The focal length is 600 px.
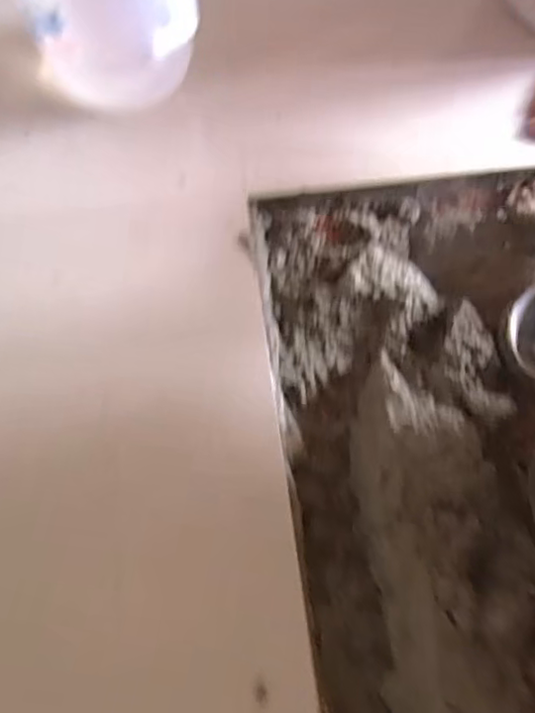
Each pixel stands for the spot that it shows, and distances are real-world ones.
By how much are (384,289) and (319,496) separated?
0.178 metres

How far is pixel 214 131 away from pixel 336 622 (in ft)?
1.410

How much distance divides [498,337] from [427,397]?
0.105 meters

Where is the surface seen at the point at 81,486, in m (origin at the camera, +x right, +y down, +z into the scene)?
(-0.155, 0.107, 0.519)

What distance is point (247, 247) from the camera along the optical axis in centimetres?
52.3

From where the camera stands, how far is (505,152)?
54.5cm

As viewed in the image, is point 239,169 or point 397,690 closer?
point 397,690

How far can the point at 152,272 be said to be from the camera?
517mm

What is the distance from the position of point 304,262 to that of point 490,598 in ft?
0.991

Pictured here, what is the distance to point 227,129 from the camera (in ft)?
1.821

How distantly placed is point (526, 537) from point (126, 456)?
327 millimetres

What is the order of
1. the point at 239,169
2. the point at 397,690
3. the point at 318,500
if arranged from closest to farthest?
the point at 397,690, the point at 318,500, the point at 239,169

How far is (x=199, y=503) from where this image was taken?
20.78 inches

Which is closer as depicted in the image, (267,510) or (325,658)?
(325,658)

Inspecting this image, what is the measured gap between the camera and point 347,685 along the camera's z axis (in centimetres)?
45.5

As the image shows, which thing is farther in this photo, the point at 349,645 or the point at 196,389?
the point at 196,389

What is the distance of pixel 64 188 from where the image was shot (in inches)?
20.36

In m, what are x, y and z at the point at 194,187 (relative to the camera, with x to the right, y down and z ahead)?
(-0.067, -0.157, 0.538)

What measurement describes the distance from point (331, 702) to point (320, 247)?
1.166ft

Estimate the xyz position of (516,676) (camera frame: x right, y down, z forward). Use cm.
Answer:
(16.9, 21.4, 44.0)

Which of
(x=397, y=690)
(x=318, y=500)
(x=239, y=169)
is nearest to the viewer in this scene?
(x=397, y=690)

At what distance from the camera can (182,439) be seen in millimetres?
532

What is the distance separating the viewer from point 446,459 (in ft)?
1.507
